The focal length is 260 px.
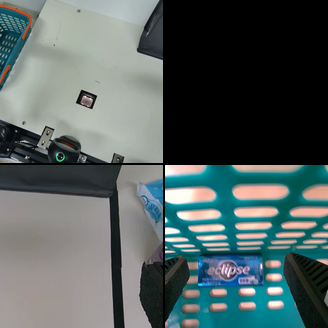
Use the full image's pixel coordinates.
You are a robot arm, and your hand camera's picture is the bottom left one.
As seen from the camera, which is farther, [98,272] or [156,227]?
[156,227]

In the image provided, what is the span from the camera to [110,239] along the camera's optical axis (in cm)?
49.5

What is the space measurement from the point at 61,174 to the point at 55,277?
0.633ft

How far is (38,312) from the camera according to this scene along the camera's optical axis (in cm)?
41.8

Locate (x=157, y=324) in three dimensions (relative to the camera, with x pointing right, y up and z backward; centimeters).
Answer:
(2.8, -2.9, -9.4)

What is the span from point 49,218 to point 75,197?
7.5 cm

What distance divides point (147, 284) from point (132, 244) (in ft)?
1.305

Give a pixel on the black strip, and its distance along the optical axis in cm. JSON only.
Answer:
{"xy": [117, 293], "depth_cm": 44.9}

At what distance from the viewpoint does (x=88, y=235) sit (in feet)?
1.620

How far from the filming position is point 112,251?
0.484m

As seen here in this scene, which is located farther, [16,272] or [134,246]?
[134,246]

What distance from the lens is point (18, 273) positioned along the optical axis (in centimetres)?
44.5

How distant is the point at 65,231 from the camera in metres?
0.492

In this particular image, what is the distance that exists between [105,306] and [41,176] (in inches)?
10.57

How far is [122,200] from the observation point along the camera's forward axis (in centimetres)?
53.9

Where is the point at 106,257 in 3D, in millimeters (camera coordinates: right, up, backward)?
(47, -21, -477)

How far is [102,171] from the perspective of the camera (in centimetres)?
47.7

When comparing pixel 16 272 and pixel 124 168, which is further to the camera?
pixel 124 168
